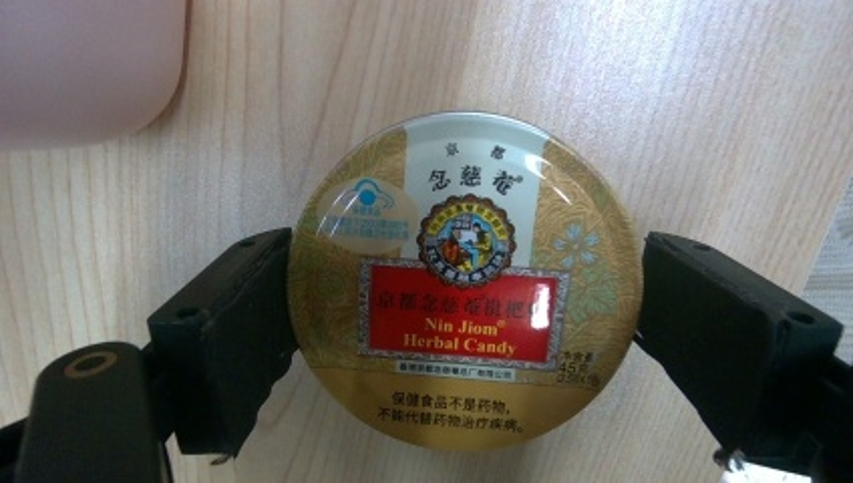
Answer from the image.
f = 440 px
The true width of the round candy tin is 6.2 cm.
